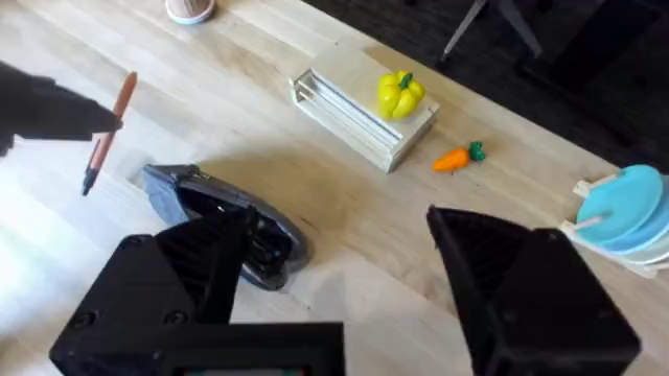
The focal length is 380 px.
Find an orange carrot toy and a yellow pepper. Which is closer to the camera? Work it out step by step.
Orange carrot toy: pixel (456, 158), depth ≈ 53.7 cm
Yellow pepper: pixel (400, 90), depth ≈ 47.7 cm
Comparison: 47.7 < 53.7
Answer: yellow pepper
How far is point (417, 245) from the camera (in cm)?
52.1
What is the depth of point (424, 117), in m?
0.53
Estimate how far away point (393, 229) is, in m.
0.53
